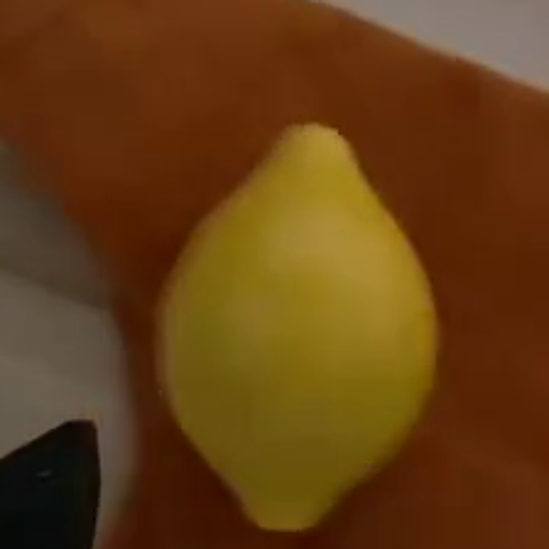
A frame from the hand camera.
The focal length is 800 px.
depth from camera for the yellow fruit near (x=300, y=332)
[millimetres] Around 114 millimetres.
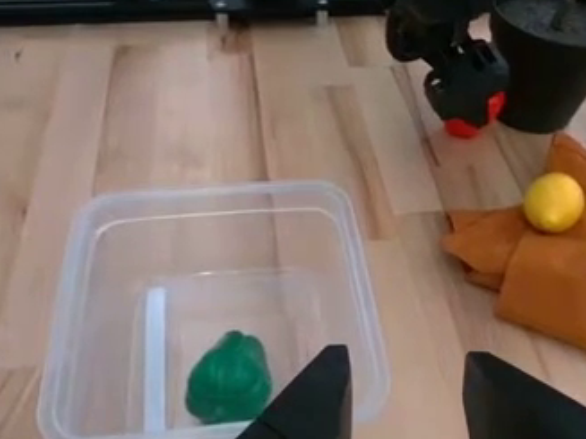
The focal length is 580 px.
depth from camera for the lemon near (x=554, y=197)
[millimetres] Around 430 millimetres.
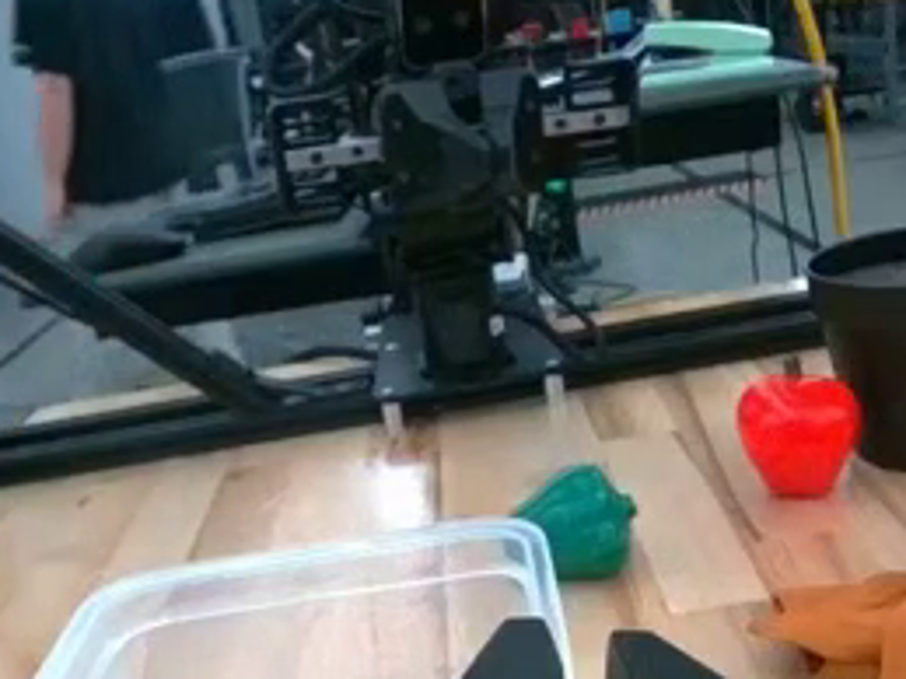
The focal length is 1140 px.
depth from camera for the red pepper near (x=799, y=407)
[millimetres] Around 528 millimetres.
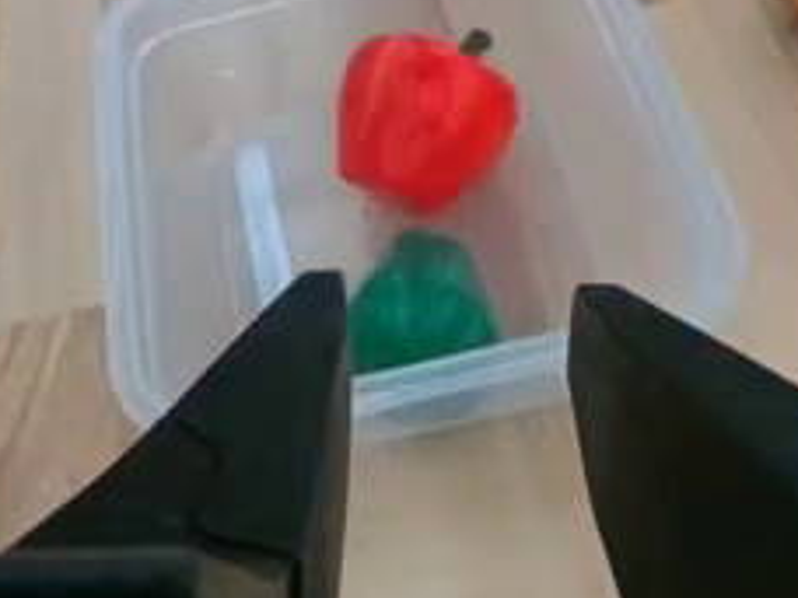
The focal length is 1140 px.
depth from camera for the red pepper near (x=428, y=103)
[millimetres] Around 357 millimetres.
